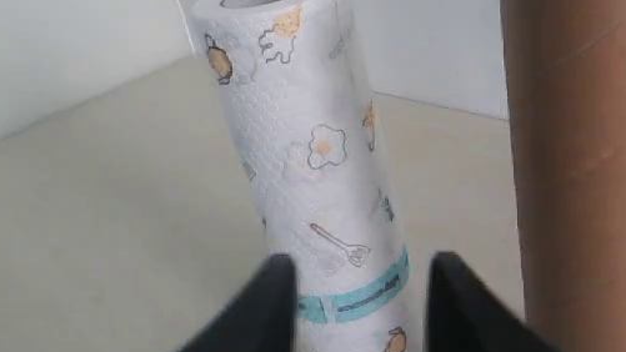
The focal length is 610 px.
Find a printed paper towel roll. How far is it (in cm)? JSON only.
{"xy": [278, 33], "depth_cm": 28.8}
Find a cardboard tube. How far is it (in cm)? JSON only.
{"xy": [581, 14], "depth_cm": 19.1}
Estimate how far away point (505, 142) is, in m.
0.617
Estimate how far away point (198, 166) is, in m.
0.693
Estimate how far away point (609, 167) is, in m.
0.214
